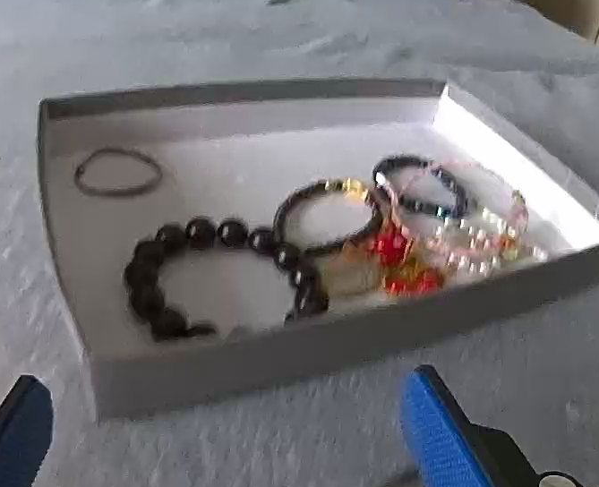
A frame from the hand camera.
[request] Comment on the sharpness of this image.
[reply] Slightly blurry and grainy
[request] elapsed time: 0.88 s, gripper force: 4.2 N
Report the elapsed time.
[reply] The elapsed time is 0.88 s.
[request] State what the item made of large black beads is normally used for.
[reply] Wearing on the wrist
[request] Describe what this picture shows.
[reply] A shallow box holding several bracelets sits on a soft grey surface, with two blue and black gripper fingers at the bottom edge.
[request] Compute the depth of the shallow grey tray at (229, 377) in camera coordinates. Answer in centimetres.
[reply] about 18.1 centimeters
